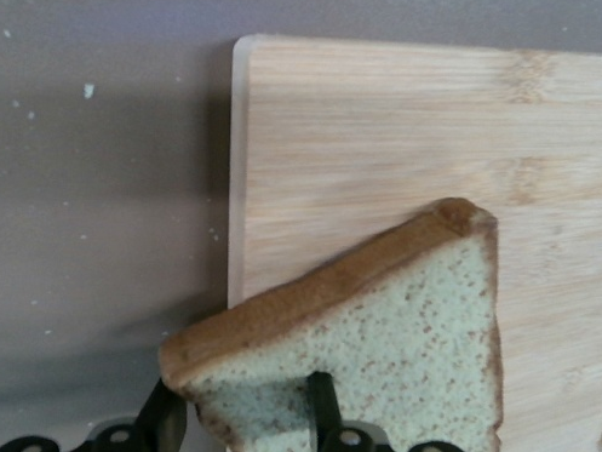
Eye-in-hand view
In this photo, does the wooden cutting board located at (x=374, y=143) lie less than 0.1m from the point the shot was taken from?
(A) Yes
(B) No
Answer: B
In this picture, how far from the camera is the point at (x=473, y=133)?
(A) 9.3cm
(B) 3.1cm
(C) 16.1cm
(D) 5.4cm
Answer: C
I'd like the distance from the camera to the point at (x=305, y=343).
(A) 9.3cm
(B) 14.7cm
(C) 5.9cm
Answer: B
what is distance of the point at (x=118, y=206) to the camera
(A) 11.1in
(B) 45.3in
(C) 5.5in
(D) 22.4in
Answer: C
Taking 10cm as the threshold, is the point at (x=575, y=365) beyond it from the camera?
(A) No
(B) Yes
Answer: B
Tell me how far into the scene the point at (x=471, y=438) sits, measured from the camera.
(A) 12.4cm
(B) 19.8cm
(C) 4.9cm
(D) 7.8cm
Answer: B
